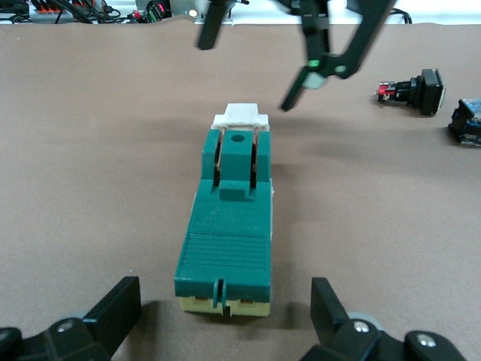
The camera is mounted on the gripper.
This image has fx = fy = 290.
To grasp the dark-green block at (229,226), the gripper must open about 0.04 m.
